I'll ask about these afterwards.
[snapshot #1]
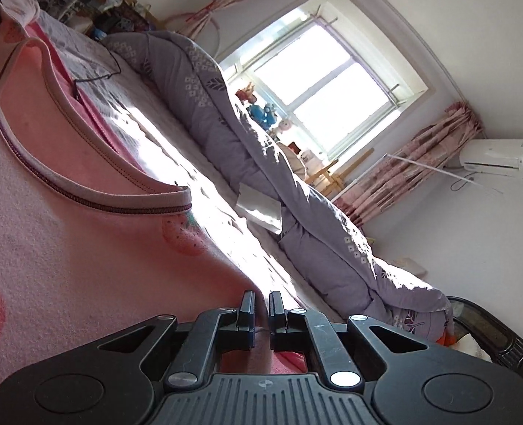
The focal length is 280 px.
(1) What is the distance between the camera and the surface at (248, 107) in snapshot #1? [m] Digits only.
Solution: 2.90
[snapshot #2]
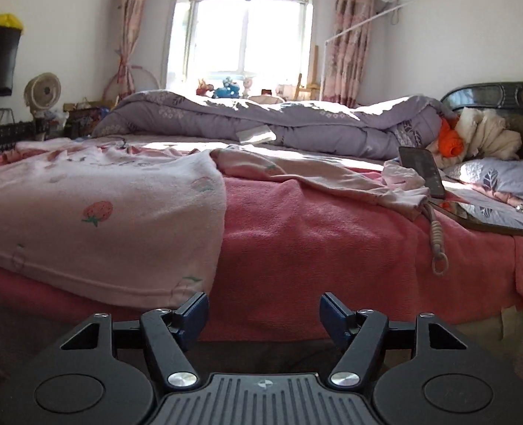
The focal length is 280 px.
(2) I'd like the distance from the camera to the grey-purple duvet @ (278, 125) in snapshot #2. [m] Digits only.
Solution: 1.19
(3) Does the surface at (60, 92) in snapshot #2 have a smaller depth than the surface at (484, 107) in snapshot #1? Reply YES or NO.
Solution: YES
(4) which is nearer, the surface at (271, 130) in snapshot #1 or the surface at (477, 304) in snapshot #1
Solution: surface at (477, 304) in snapshot #1
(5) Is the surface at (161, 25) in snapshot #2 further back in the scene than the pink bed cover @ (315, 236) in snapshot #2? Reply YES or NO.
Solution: YES
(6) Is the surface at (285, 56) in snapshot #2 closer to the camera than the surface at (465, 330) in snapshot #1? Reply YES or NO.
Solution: NO
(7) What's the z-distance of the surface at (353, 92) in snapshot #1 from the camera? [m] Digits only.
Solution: 2.88
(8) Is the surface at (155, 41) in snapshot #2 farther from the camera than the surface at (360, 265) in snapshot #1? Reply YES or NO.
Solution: YES
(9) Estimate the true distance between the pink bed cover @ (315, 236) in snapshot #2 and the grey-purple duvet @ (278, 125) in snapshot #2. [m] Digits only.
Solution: 1.06
